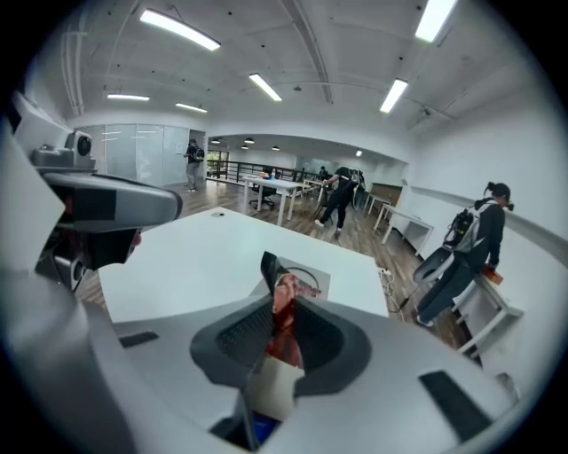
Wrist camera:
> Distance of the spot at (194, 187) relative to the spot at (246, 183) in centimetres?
285
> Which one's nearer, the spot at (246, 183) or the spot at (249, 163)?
spot at (246, 183)
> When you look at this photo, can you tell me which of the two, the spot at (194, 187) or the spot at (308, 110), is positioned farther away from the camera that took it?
spot at (194, 187)
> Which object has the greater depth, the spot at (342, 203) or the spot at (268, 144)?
spot at (268, 144)
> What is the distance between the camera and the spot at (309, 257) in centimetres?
42
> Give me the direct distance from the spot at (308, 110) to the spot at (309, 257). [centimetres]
467
